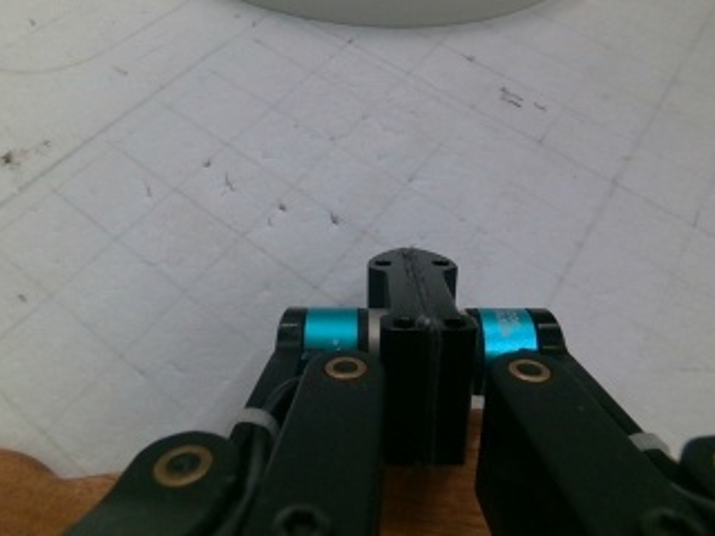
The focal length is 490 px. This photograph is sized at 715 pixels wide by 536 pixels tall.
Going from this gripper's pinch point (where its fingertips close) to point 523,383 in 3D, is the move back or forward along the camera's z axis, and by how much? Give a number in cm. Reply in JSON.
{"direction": "back", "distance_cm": 5.8}

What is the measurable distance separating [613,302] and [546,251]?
0.80 inches

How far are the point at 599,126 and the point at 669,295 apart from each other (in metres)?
0.06

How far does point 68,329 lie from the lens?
0.11 m

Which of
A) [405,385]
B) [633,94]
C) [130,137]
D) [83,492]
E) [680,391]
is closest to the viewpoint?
[405,385]

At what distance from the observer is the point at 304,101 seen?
0.479ft

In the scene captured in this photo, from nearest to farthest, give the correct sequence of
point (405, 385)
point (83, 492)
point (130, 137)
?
point (405, 385) → point (83, 492) → point (130, 137)

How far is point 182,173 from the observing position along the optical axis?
5.12 inches

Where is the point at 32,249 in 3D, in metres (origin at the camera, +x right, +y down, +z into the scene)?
(-0.079, -0.005, 0.116)

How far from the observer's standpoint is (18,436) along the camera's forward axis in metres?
0.10

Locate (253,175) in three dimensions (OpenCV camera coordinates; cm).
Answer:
(-2.8, -2.5, 13.1)

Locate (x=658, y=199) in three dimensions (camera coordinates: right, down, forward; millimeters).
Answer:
(86, -19, 137)

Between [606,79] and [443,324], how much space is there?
0.461ft

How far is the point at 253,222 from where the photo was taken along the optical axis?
0.12m

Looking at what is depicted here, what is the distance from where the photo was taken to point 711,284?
0.407 feet

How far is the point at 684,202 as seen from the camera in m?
0.14

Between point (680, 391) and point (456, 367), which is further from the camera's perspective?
point (680, 391)

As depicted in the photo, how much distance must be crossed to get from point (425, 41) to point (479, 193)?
65 millimetres

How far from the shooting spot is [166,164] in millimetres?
131

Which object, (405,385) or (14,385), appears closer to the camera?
(405,385)

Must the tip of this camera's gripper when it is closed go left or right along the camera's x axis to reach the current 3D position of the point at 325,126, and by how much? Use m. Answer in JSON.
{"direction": "left", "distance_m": 0.020}

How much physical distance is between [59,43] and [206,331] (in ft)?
0.37

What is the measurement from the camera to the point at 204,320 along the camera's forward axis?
110mm

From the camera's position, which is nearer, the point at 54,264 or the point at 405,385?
the point at 405,385

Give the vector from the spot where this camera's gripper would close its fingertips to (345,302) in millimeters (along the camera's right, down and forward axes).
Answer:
(-14, 2, 2)

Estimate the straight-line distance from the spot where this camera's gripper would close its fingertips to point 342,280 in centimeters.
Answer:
1.6

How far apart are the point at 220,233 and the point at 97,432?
52 mm
